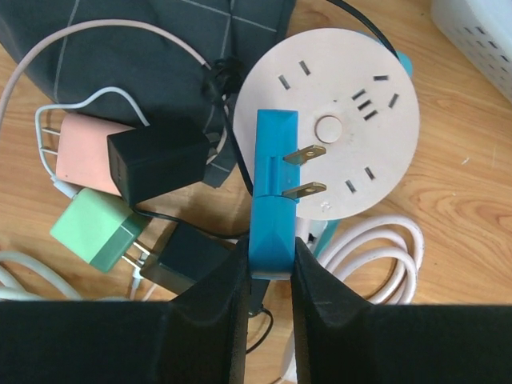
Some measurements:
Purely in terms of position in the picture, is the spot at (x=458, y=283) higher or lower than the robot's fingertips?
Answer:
Lower
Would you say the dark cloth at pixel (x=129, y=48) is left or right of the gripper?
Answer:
Left
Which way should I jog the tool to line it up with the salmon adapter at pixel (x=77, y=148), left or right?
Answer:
Left
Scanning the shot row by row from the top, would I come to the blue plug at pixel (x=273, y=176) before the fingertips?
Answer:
Yes
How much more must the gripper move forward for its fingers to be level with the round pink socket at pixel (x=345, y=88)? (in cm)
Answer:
7.6 cm
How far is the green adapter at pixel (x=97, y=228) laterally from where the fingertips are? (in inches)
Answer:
Left 4.4 in
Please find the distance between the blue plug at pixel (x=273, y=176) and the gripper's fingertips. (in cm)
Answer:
3.6 cm
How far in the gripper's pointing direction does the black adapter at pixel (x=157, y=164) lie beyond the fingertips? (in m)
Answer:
0.048 m
